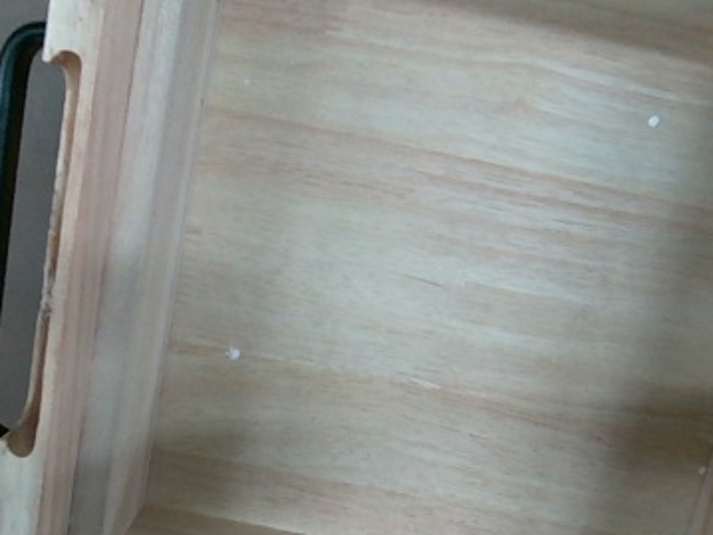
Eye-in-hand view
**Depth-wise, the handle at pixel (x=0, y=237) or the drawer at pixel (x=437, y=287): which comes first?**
the handle

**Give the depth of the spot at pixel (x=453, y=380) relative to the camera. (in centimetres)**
approximately 35.6 cm

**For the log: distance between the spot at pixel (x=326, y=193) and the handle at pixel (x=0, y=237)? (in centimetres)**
approximately 13.3 cm

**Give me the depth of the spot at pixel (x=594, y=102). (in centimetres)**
approximately 33.4 cm

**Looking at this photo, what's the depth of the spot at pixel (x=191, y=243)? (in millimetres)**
approximately 345 mm

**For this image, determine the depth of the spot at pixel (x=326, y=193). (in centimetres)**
approximately 34.2 cm

